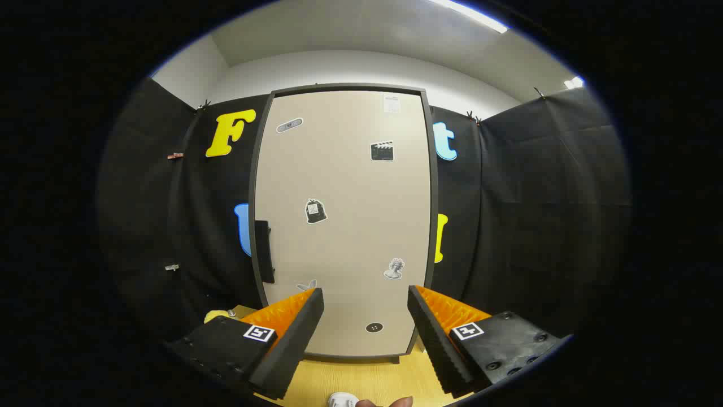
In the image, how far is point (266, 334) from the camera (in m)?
0.062

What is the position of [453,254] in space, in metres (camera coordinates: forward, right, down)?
(0.929, 0.494, 0.281)

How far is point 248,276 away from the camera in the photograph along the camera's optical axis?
717 mm

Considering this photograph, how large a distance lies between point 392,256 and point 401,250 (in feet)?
0.078

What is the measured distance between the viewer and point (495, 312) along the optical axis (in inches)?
26.70

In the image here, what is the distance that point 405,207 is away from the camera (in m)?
0.356

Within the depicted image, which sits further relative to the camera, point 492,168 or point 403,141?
point 492,168

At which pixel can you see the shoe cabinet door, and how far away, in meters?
[345, 226], 0.353 meters

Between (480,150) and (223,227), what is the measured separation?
1510mm

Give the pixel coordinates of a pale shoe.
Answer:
(342, 400)

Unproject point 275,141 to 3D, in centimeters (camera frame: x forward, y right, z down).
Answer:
(35.1, -19.9, -17.8)

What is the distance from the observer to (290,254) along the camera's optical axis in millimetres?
350

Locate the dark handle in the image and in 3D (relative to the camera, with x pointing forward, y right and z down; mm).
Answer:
(264, 251), at (343, -213, 99)

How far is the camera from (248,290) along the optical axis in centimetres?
71.1

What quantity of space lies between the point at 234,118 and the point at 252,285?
3.430 ft

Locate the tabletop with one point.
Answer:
(361, 379)

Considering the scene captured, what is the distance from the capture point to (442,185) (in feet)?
3.009

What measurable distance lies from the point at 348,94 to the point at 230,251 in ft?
2.914

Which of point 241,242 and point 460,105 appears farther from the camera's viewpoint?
point 460,105

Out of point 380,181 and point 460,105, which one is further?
point 460,105

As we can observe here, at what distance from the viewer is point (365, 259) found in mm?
354
